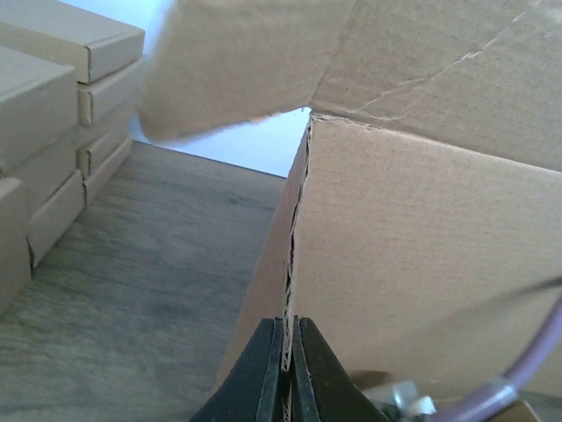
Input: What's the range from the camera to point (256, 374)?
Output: 6.2 cm
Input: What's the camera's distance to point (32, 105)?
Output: 24.4 cm
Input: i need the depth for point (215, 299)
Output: 33.5 cm
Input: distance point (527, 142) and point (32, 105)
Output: 29.9 cm
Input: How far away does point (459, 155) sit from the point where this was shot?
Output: 11.8 cm
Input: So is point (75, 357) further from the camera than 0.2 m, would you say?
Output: yes
